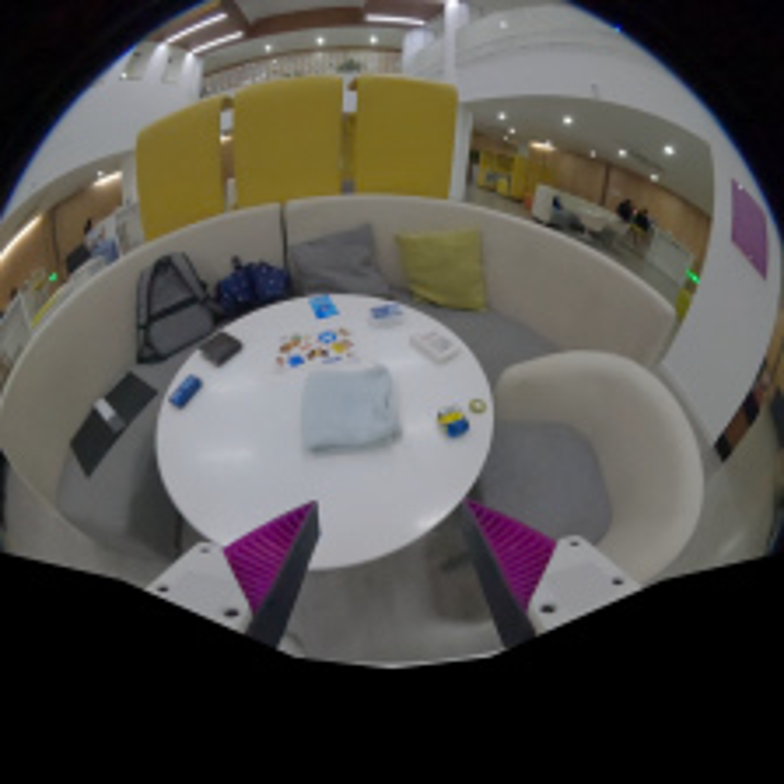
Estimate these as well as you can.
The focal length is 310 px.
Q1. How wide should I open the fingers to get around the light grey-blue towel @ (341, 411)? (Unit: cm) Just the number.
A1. 18.9

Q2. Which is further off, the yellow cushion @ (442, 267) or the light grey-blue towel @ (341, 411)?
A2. yellow cushion

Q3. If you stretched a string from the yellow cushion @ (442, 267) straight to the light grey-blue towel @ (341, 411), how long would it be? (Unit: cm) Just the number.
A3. 101.3

